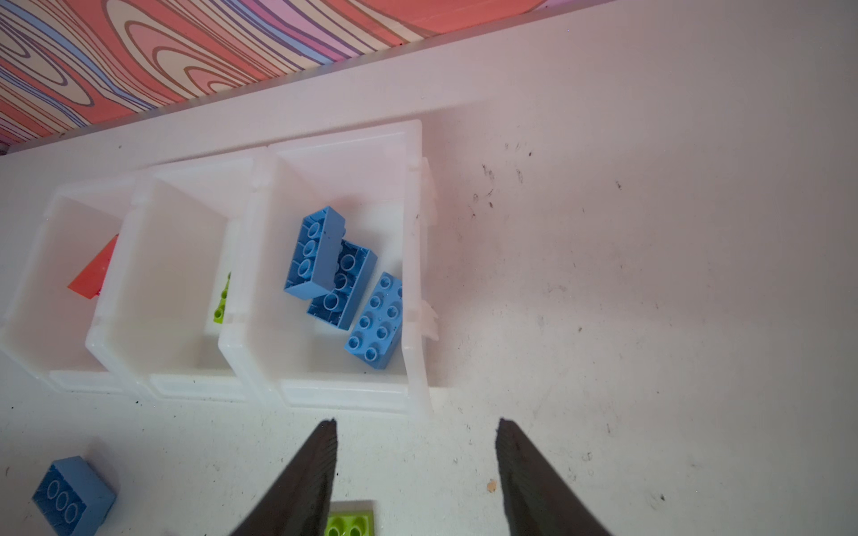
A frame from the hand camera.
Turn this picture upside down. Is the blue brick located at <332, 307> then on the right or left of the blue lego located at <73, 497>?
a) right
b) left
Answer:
b) left
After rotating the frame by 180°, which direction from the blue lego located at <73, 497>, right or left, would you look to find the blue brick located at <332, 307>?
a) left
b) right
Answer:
a) left
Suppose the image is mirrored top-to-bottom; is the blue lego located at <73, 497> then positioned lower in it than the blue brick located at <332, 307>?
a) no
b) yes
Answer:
a) no
